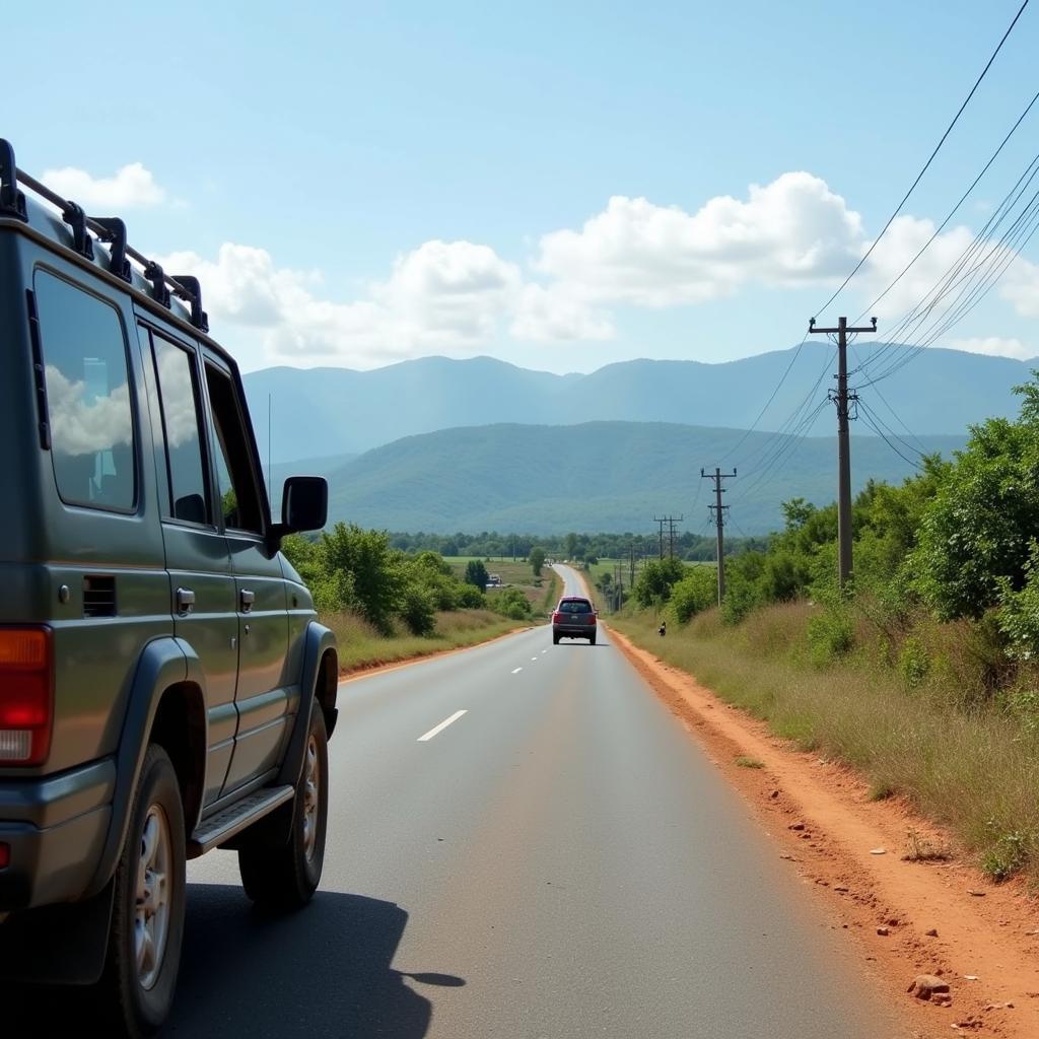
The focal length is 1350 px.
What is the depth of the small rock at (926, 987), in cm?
568.8
